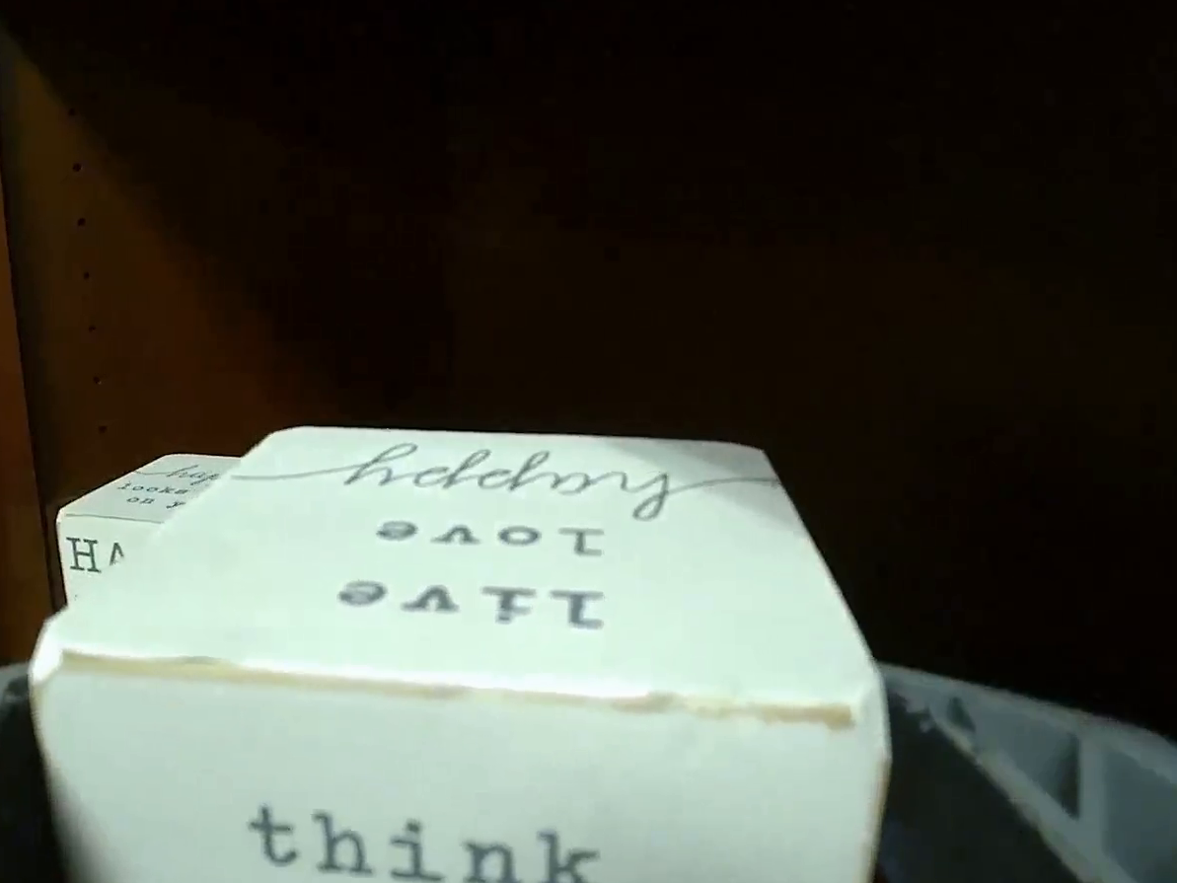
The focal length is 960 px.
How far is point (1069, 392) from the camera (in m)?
0.271
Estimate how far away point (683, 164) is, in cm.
42.5
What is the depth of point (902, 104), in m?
0.314
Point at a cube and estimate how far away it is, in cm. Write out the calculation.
Pixel: (471, 757)
Opposite edges: (58, 826), (872, 861)
Size in the image = sqrt((872 - 58)**2 + (861 - 826)**2) = 815 px
Real size ~ 6.8 cm
Depth = focal length * real size / size in the image = 960 * 6.8 / 815 = 8.0 cm
